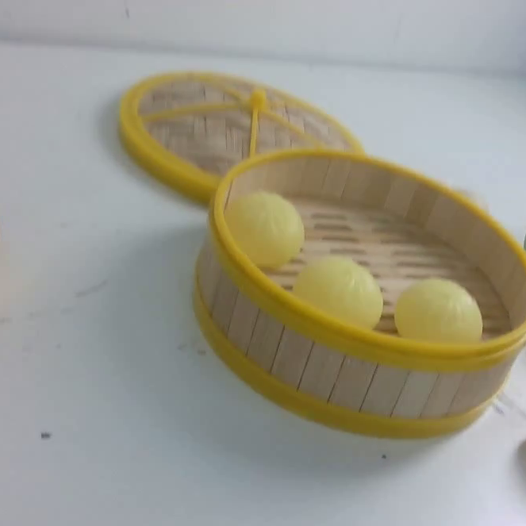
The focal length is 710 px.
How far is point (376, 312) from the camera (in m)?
0.421
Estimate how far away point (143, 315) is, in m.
0.435
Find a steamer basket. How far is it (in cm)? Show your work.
Location: (375, 383)
Edge pixels: (210, 229), (513, 362)
Size in the image = √((513 − 210)² + (362 − 229)²) = 331 px
True size ≈ 19.4 cm
Depth = focal length × true size / size in the image = 710 × 19.4 / 331 = 41.6 cm
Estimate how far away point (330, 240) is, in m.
0.510
